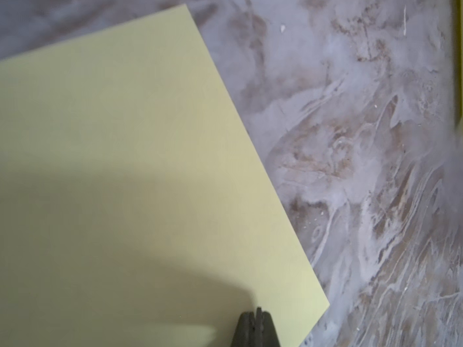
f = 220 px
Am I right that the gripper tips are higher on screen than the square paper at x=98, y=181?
no

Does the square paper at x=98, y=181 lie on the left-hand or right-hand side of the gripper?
left

